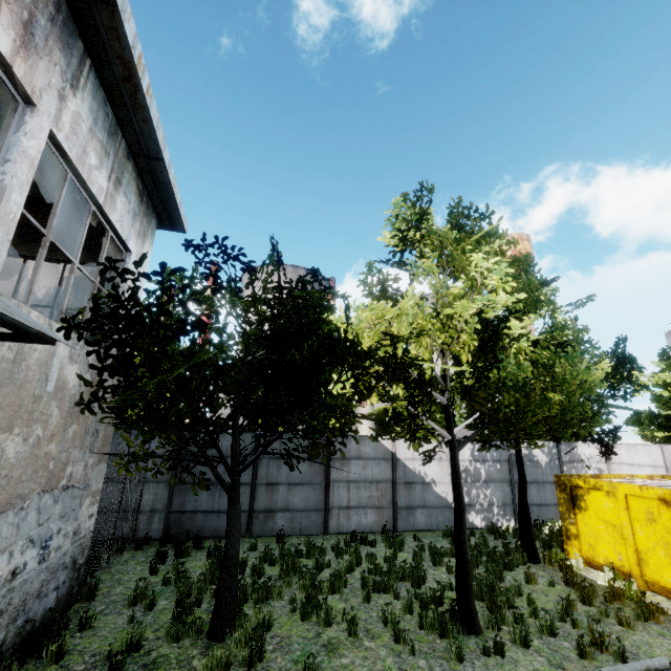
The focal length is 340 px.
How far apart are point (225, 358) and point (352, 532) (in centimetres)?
940

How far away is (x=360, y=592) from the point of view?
326 inches

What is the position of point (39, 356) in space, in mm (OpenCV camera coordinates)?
(-4697, 341, 5320)

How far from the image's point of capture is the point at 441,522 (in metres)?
14.2

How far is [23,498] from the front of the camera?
17.3 ft

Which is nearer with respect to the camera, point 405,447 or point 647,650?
point 647,650

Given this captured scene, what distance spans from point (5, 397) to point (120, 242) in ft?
15.4

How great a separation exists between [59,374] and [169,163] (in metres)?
5.72

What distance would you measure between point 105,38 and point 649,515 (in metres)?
16.0

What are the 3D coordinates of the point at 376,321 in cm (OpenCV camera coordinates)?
(98, -33, 792)

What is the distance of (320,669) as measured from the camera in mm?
5527

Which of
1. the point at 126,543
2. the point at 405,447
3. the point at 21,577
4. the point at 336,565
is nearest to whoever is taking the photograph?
the point at 21,577

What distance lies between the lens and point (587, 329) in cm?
739

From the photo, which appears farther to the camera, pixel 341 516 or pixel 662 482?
pixel 341 516

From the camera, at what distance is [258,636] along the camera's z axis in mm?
5824

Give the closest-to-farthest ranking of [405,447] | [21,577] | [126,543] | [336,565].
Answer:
[21,577], [336,565], [126,543], [405,447]

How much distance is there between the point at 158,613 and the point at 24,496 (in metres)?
3.94

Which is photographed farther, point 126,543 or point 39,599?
point 126,543

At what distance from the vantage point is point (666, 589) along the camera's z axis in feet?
27.7

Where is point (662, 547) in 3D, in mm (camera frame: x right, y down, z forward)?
(8343, 5423, 8570)

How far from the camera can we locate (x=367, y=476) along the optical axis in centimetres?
1402

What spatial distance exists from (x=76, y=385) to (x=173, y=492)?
7.45 m

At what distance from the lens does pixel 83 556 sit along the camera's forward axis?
7500 mm
